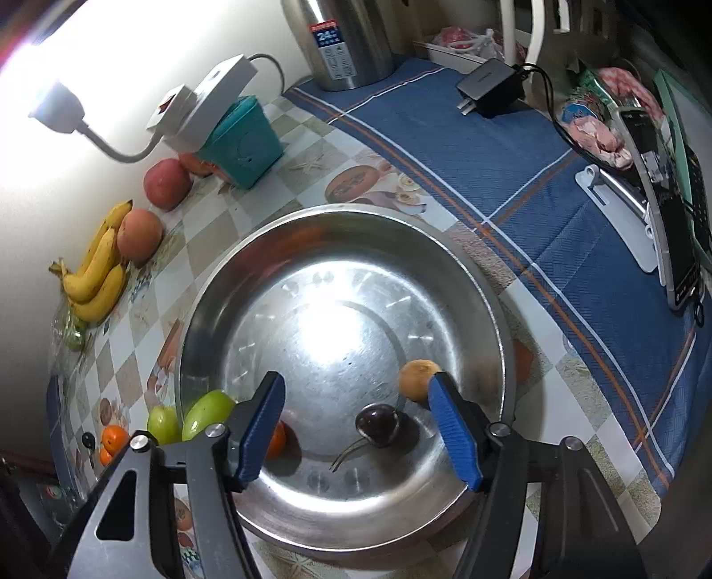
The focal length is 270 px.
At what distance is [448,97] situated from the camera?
0.794 ft

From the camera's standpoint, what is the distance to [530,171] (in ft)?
0.604

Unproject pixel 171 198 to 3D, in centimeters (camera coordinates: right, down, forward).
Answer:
(-25.6, -15.1, 29.9)

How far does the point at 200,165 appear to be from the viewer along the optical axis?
288mm

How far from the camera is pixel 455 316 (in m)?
0.160

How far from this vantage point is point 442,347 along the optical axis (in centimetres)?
16.4

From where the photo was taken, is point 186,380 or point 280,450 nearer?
point 280,450

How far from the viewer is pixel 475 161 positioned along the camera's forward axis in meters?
0.202

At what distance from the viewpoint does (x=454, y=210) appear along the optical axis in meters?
0.192

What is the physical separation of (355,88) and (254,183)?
0.206m

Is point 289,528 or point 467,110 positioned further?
point 467,110

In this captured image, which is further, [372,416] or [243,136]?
[243,136]

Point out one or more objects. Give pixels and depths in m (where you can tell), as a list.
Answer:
- steel bowl (467, 285): 0.145 m
- lit gooseneck lamp (56, 107)
- plain white wall (134, 54)
- blue striped cloth (512, 147): 0.197 m

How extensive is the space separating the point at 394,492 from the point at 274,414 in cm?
10.5

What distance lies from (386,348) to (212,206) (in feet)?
0.867

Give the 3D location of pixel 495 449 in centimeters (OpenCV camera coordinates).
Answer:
(4.2, 4.3, 6.6)

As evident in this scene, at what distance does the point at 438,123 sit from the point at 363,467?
316 millimetres

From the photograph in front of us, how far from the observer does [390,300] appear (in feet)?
0.602
